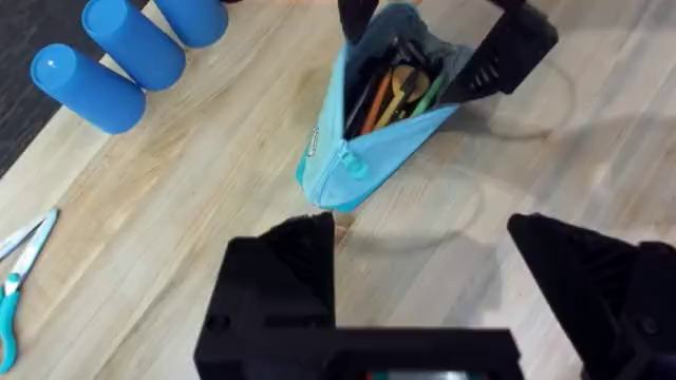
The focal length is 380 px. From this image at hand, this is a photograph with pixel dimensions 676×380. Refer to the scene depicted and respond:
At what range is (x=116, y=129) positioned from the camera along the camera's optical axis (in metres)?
0.48

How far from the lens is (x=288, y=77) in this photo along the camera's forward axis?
1.578 ft

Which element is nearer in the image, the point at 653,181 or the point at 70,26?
the point at 653,181

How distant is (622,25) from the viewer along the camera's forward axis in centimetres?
44.7

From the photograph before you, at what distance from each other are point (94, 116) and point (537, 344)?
54.9 centimetres

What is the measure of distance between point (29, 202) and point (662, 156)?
74.6 centimetres

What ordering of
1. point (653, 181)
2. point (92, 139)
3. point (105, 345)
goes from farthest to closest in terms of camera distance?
point (92, 139) → point (105, 345) → point (653, 181)

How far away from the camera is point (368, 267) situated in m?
0.42

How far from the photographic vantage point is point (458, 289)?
41.0 centimetres

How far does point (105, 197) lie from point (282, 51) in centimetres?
28.7

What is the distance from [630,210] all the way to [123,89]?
1.919ft

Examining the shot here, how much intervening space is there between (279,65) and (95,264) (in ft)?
1.08

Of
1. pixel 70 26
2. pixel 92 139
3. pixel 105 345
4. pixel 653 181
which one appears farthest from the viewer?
pixel 70 26

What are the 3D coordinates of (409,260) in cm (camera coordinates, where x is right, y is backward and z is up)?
(8.2, -42.2, -7.3)

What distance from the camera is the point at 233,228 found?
1.481 ft

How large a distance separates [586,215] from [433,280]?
177 millimetres

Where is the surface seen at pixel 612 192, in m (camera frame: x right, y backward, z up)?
(0.297, -0.412, 0.001)

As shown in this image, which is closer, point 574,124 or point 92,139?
point 574,124

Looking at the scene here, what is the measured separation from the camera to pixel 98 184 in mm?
481

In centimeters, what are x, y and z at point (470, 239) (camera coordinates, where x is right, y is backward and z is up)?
(14.8, -41.9, -4.9)

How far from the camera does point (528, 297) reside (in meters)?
0.40

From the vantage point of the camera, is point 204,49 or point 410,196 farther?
point 204,49

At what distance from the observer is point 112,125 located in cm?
47.5
